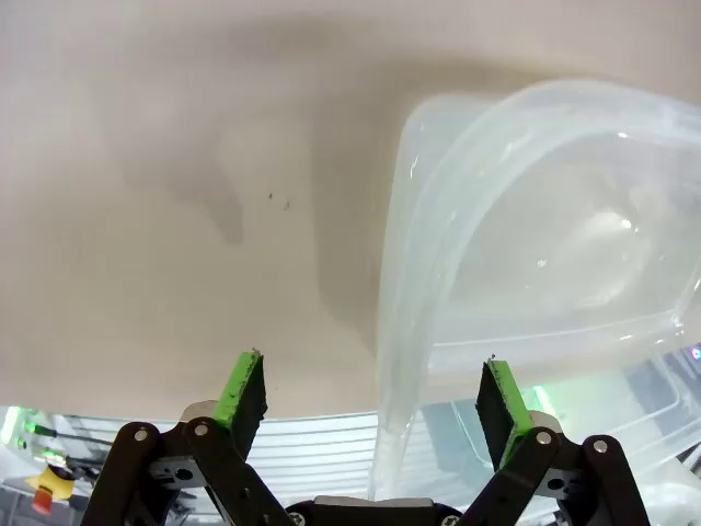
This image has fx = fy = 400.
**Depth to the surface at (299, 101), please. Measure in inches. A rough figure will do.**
6 in

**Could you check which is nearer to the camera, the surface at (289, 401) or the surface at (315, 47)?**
the surface at (315, 47)

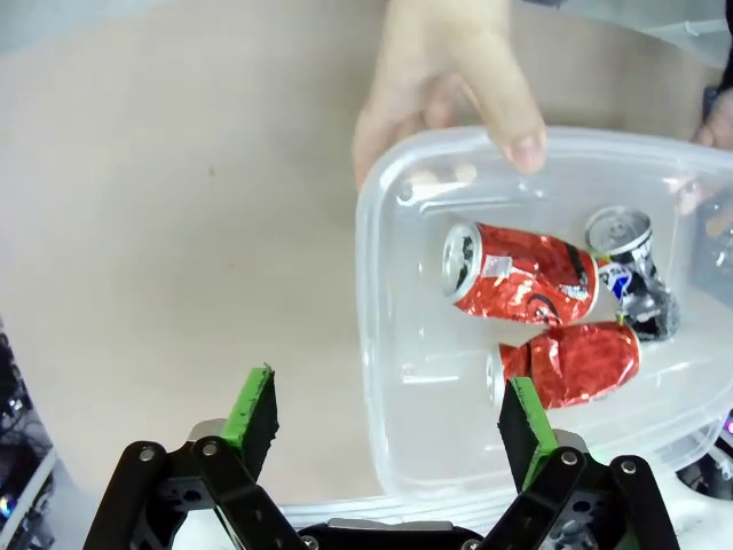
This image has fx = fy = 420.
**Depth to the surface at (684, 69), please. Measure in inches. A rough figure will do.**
14 in

